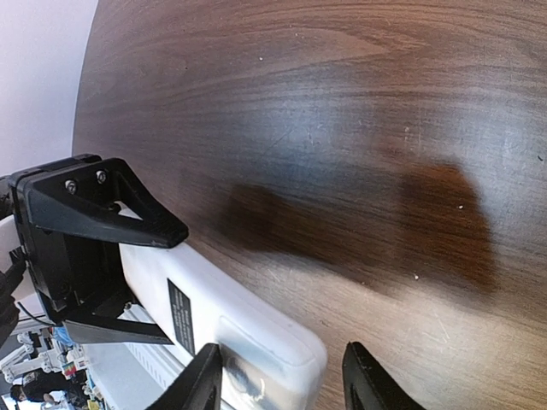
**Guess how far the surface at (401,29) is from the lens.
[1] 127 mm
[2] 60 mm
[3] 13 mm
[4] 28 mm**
1

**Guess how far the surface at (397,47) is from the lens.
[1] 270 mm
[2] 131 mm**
2

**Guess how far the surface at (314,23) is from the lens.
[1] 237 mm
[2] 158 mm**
2

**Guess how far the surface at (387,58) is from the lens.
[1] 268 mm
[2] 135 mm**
2

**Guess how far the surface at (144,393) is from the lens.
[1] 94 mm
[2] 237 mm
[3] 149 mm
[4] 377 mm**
4

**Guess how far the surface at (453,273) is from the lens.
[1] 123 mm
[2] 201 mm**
1

